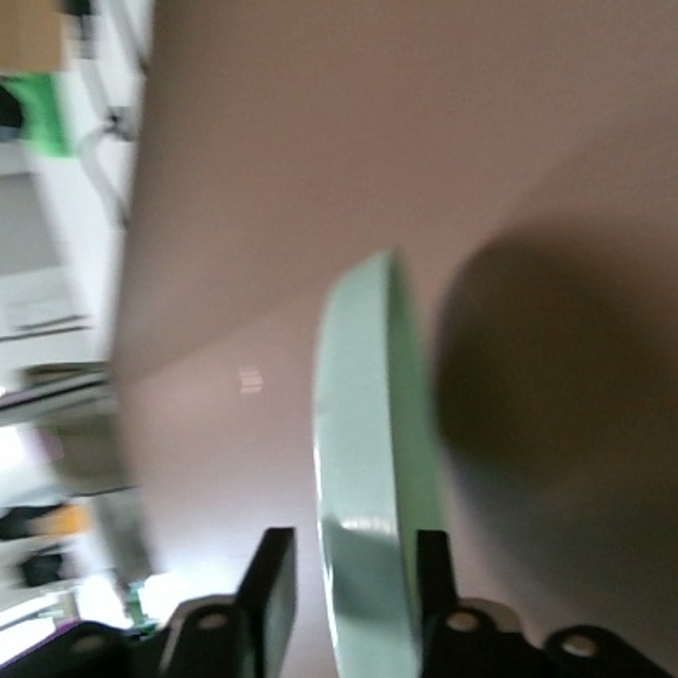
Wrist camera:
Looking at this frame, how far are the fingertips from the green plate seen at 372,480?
Approximately 22 mm.
